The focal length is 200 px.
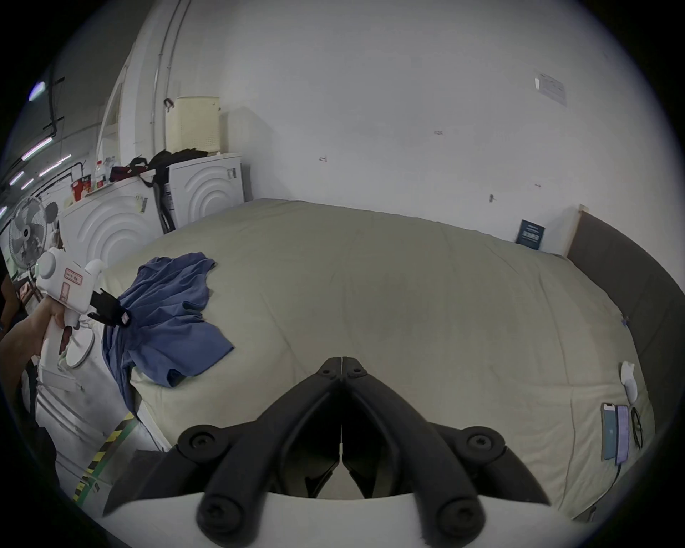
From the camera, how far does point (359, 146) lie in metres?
0.98

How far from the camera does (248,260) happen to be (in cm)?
52.2

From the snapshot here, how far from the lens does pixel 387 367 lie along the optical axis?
27.2 centimetres

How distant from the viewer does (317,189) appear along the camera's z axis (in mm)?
1208

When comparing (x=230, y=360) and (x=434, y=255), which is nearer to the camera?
(x=230, y=360)

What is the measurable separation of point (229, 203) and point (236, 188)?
0.395ft

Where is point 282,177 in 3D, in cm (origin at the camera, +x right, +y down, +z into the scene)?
(-41.4, -66.4, 125.7)

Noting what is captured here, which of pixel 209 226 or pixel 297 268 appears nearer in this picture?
pixel 297 268

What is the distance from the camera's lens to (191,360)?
25.0cm

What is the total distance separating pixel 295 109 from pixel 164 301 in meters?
1.28

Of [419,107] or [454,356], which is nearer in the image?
[454,356]

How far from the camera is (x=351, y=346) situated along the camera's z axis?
304mm

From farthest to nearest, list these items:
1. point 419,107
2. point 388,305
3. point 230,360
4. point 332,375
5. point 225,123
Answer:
point 225,123
point 419,107
point 388,305
point 230,360
point 332,375

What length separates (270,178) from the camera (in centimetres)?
129.3

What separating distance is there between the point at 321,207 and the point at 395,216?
1.261 ft

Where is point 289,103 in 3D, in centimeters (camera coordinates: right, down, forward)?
(-33.9, -109.1, 96.9)

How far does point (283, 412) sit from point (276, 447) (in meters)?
0.02

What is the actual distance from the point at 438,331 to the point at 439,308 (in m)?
0.07

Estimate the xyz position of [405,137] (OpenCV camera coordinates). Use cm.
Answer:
(32.7, -71.2, 87.2)

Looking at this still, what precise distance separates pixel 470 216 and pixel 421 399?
1037 mm

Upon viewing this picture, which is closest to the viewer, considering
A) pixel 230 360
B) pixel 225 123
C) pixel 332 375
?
pixel 332 375

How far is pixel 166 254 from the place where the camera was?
0.55 meters

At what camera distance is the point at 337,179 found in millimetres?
1131
